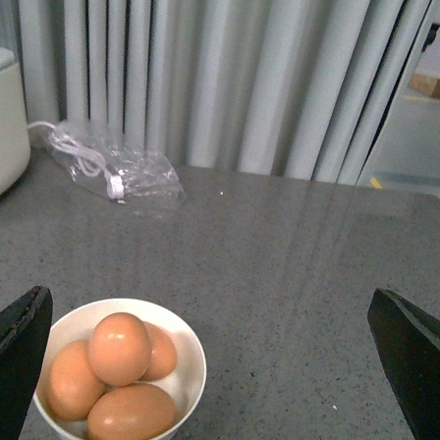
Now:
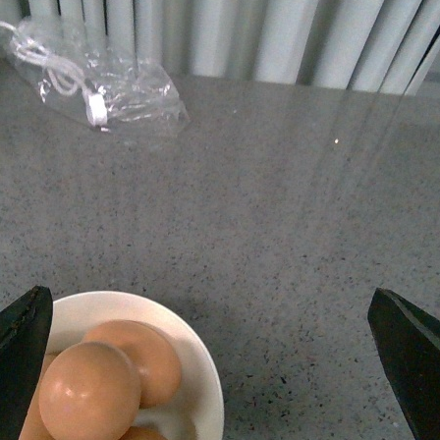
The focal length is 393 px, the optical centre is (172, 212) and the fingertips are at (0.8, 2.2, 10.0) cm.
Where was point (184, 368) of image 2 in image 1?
[179, 353]
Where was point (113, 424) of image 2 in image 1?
[134, 364]
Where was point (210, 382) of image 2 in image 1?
[198, 362]
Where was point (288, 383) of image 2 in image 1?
[255, 376]
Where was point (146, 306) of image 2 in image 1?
[153, 310]
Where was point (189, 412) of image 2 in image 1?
[181, 385]
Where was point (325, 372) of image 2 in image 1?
[283, 371]
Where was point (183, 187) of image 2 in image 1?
[180, 244]
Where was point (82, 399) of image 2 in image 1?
[118, 339]
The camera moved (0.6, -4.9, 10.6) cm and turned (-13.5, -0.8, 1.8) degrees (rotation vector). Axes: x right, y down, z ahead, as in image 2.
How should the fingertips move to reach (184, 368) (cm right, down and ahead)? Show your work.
Same point in image 1: (179, 353)
Lens distortion: small
Corrected for the turn = (179, 353) rotated by (13.5, 0.8, -1.8) degrees = (187, 255)
Disparity in y = 255 - 368 = -113 px
Pixels from centre = 255 - 212 = 43 px
Depth = (focal length × move down - pixels from centre × move ahead) / disparity = (393 × (-4.9) - 43 × 10.6) / (-113) = (-1925.7 - 455.8) / (-113) = -2381.5 / (-113) = 21.1 cm
Right of the camera = (x - centre x) × depth / focal length = (184 - 172) × 21.1 / 393 = 0.6 cm
Down from the camera = (y - centre y) × depth / focal length = (368 - 212) × 21.1 / 393 = 8.4 cm
Offset = (right, down, depth) - fingertips = (0.6, 8.4, 21.1) - (0.8, 2.2, 10.0) = (-0.2, 6.2, 11.1) cm
If I closed now, would that point be between the fingertips? no
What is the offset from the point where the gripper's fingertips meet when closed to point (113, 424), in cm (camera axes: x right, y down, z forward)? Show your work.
Same point in image 1: (134, 364)
Lens distortion: small
Corrected for the turn = (134, 364) rotated by (13.5, 0.8, -1.8) degrees = (145, 266)
Disparity in y = 266 - 424 = -158 px
Pixels from centre = 266 - 212 = 54 px
Depth = (focal length × move down - pixels from centre × move ahead) / disparity = (393 × (-4.9) - 54 × 10.6) / (-158) = (-1925.7 - 572.4) / (-158) = -2498.1 / (-158) = 15.8 cm
Right of the camera ≈ -2.4 cm
Down from the camera ≈ 8.7 cm
Offset = (right, down, depth) - fingertips = (-2.4, 8.7, 15.8) - (0.8, 2.2, 10.0) = (-3.2, 6.5, 5.8) cm
If I closed now, would that point be between the fingertips? no
